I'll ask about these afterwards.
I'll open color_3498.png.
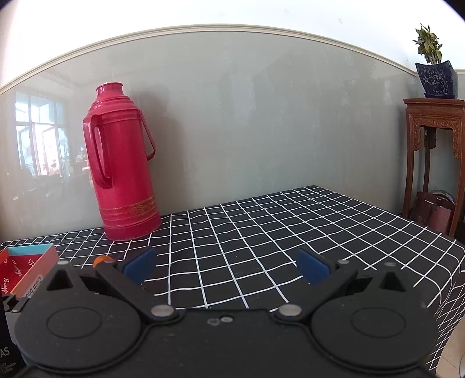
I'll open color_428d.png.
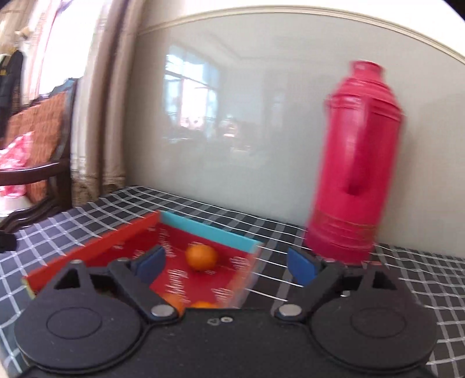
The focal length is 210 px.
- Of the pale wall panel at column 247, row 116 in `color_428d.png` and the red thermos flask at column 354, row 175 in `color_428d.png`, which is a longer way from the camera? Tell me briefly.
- Looks like the pale wall panel.
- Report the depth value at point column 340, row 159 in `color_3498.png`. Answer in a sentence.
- I'd estimate 70.3cm.
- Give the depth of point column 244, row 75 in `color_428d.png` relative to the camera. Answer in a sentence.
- I'd say 46.7cm.
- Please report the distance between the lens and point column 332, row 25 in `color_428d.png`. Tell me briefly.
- Close to 34.4cm.
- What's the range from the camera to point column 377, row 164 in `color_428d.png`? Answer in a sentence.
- I'd estimate 27.6cm.
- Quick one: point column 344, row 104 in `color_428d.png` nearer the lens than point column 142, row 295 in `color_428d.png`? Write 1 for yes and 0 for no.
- 0
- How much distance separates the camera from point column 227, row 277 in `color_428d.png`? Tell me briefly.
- Close to 28.3cm.
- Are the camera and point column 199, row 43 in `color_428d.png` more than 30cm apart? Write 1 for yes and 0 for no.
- 1
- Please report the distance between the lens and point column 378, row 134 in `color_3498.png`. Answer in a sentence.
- That's 73.3cm.
